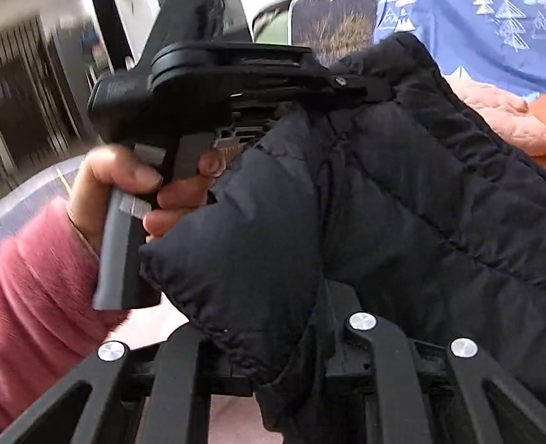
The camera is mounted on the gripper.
the point at (385, 22) camera range:
98 centimeters
the point at (35, 128) camera range:
341 centimeters
the point at (251, 244) camera range:
8 centimeters
